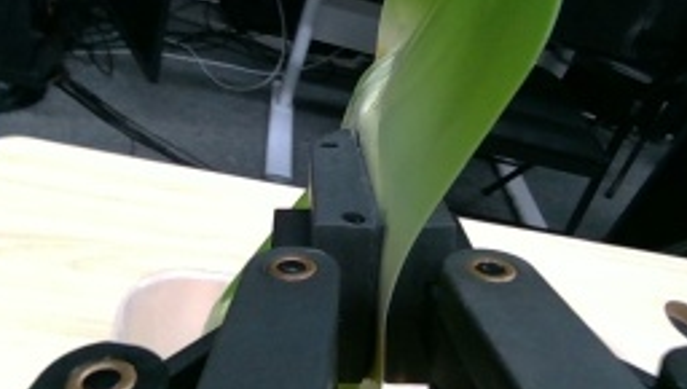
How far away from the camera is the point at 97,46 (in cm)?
165.6

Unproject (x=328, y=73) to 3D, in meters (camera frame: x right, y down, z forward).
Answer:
(-0.051, -0.409, 1.956)

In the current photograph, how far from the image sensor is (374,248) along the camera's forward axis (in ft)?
0.28

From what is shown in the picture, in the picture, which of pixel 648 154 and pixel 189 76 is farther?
pixel 648 154

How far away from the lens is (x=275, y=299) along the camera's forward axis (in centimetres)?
7.0

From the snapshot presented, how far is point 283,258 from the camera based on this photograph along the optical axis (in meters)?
0.08

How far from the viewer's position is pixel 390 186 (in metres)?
0.09

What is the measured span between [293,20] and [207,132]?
1.919 feet

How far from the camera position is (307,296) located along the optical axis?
71 mm

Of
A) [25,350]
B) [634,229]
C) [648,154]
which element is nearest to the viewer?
[25,350]

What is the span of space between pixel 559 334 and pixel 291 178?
1.38 meters

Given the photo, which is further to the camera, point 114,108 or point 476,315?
point 114,108

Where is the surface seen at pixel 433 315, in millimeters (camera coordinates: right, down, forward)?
(12, 17, 82)

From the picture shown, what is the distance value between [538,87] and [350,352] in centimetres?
138.5

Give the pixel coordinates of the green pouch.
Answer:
[449,60]

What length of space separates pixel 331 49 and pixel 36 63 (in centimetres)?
90.9

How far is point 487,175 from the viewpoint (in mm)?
1784

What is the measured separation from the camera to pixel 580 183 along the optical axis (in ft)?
6.33
